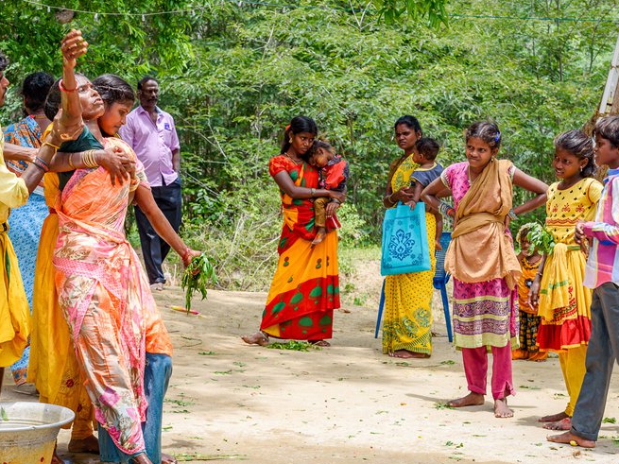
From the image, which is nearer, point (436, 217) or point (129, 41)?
point (436, 217)

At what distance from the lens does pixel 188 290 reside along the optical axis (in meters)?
5.05

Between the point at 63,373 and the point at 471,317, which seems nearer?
the point at 63,373

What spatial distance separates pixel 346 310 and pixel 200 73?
7413mm

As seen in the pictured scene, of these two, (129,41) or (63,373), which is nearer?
(63,373)

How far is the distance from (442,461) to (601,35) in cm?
1449

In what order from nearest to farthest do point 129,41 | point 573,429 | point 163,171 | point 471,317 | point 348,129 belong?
point 573,429, point 471,317, point 163,171, point 129,41, point 348,129

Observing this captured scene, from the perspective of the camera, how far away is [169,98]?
17.9 meters

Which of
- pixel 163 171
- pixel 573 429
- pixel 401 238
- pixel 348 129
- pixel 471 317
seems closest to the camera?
pixel 573 429

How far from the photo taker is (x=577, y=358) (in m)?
5.81

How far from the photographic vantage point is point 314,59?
17.9 meters

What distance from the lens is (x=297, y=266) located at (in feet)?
29.1

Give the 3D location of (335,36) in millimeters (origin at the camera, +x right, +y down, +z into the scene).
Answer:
(501, -3709, 17196)

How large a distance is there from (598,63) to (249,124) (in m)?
7.35

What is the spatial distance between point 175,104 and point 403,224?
10250 millimetres

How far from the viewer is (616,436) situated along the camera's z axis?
5.64m

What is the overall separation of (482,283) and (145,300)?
2.77 m

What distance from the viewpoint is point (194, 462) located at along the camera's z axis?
4677mm

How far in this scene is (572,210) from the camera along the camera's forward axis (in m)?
5.77

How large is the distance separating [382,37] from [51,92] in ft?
44.8

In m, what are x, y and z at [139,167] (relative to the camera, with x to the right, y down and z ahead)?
(-0.87, -0.33, 4.61)

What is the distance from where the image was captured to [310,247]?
8.84m

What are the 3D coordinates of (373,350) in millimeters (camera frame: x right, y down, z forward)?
(644, 1184, 9052)
